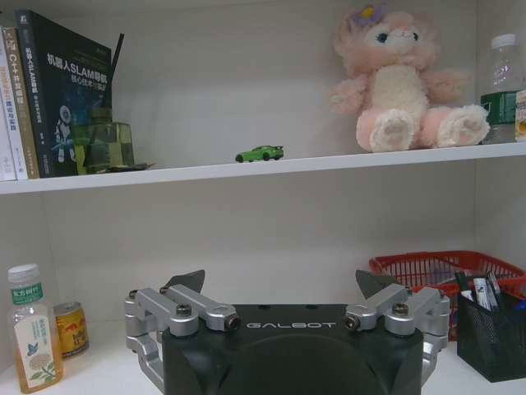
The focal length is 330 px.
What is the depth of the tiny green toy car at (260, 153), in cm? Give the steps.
Physical size ≈ 7.6 cm
Endpoints: (237, 155), (283, 152)
Size in the image = √((283 − 237)² + (155 − 152)²) = 46 px
Depth = focal length × physical size ÷ size in the image = 330 × 7.6 ÷ 46 = 54.5 cm
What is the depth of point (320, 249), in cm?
72.8
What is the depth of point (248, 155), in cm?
52.2
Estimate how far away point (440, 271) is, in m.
0.716
